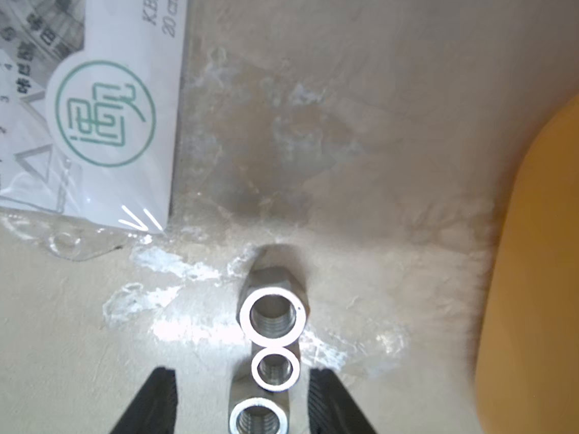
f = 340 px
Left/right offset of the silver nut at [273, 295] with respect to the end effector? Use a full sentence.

Measured left/right from the fingertips, the silver nut at [273, 295] sits 1.1 cm right.

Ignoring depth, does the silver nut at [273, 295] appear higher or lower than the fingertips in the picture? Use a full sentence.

The silver nut at [273, 295] is higher in the picture.

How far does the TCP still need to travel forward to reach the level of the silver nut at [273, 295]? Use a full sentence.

Only counting the approach direction, the silver nut at [273, 295] is forward of the fingertip plane by 4.1 cm.

